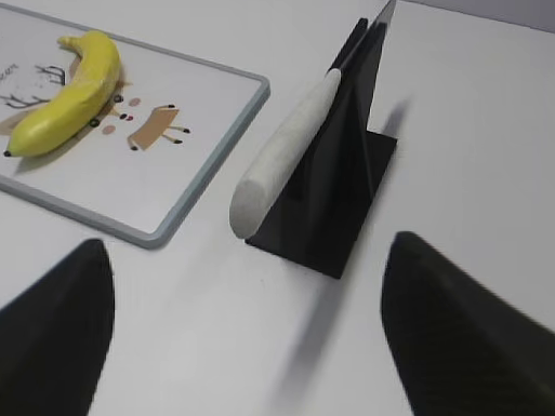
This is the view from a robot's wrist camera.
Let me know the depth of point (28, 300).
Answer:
Around 3.5 inches.
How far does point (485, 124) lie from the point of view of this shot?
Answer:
It's roughly 19.3 inches from the lens.
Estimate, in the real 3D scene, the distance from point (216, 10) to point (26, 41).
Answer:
8.3 inches
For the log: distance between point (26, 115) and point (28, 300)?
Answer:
Around 17.7 inches.
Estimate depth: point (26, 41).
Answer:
Roughly 21.7 inches from the viewpoint.
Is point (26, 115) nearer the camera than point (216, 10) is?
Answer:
Yep
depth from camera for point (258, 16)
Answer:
Roughly 23.3 inches from the viewpoint.
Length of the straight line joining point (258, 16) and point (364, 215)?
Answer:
It comes to 11.6 inches.
